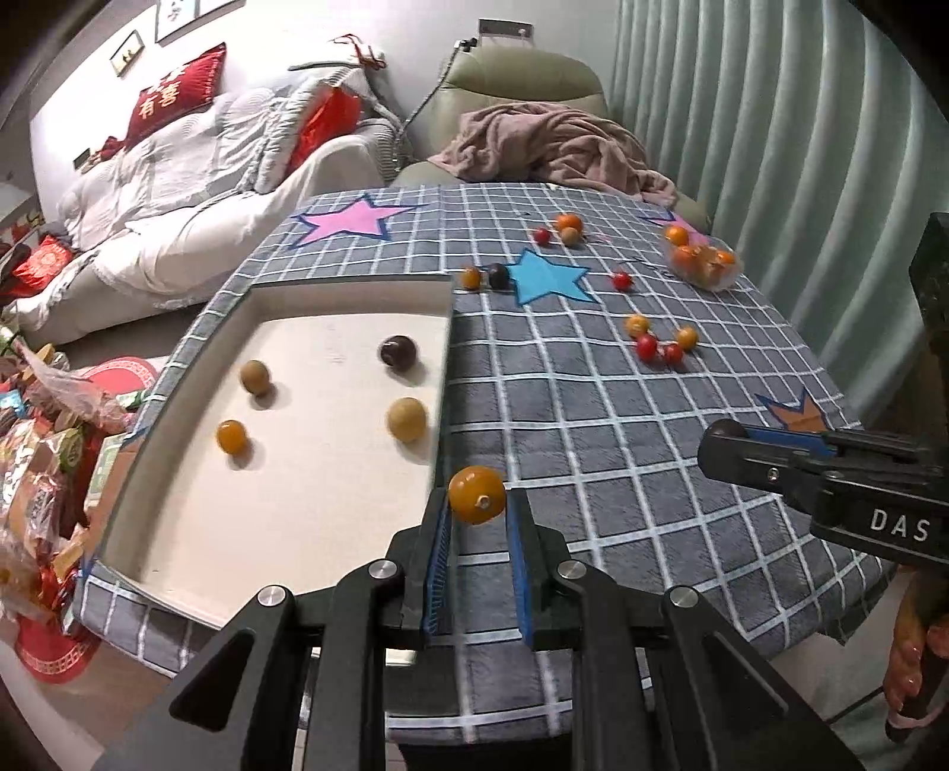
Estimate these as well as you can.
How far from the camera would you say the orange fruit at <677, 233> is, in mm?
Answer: Its depth is about 404 mm.
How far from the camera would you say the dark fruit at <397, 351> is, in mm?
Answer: Its depth is about 255 mm.
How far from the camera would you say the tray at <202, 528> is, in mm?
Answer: Its depth is about 172 mm.
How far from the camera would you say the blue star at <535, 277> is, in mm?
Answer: Its depth is about 377 mm.
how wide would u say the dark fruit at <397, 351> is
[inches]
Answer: Best guess: 1.1 in.
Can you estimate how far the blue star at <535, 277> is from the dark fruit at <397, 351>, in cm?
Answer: 19.8 cm or so.
